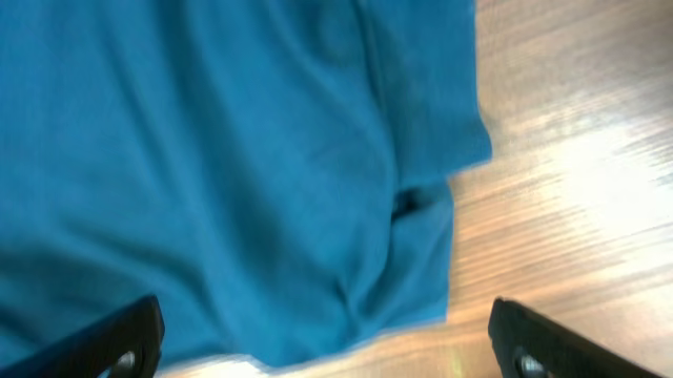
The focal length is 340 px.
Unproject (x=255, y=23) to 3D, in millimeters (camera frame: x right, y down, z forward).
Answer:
(-49, -104, 214)

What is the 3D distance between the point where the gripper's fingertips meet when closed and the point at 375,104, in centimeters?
16.4

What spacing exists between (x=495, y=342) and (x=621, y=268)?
10.07 inches

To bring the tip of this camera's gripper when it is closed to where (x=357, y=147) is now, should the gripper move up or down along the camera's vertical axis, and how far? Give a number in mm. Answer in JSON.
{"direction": "up", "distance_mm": 63}

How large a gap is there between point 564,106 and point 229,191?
0.240 metres

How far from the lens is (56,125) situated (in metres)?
0.254

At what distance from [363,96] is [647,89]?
0.179m

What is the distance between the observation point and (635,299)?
28.0 cm

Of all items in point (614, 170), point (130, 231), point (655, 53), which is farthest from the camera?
point (130, 231)

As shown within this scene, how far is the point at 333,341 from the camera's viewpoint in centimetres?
31.0

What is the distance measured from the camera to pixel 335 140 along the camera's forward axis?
23.9cm

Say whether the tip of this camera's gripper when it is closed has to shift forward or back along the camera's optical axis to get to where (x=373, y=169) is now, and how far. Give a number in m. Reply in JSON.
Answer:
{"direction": "forward", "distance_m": 0.149}

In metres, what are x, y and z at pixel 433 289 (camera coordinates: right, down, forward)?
(0.082, 0.083, 0.279)

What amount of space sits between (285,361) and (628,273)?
30.5 centimetres

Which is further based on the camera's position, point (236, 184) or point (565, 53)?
point (236, 184)

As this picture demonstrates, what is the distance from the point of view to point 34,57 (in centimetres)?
23.5

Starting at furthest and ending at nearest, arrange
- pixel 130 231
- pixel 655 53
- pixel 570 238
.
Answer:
1. pixel 130 231
2. pixel 570 238
3. pixel 655 53

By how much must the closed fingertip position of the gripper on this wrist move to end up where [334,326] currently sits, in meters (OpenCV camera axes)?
(0.002, 0.087, 0.206)

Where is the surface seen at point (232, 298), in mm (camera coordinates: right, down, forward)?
(-87, 96, 294)

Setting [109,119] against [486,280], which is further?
[486,280]

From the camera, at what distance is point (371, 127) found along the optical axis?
0.765ft

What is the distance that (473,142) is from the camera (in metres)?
0.231

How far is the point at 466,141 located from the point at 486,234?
8.2 cm

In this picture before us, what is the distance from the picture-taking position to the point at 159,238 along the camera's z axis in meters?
0.287

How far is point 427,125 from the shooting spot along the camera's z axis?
23.0 centimetres

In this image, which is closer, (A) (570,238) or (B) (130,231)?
(A) (570,238)

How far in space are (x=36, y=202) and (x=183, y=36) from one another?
0.652 feet
